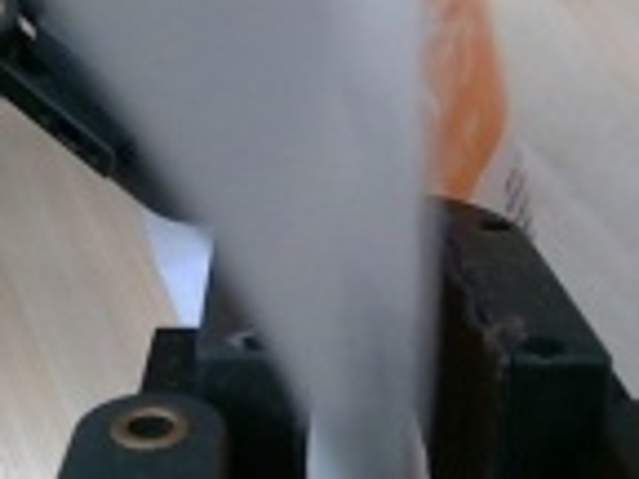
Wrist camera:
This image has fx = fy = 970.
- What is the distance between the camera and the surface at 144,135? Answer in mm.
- 146 millimeters
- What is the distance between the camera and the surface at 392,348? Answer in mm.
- 88 millimeters
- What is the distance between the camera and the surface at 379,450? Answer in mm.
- 88 millimeters
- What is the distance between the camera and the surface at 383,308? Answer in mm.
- 88 millimeters
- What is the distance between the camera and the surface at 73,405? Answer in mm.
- 220 millimeters
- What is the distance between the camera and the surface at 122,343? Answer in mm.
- 226 millimeters
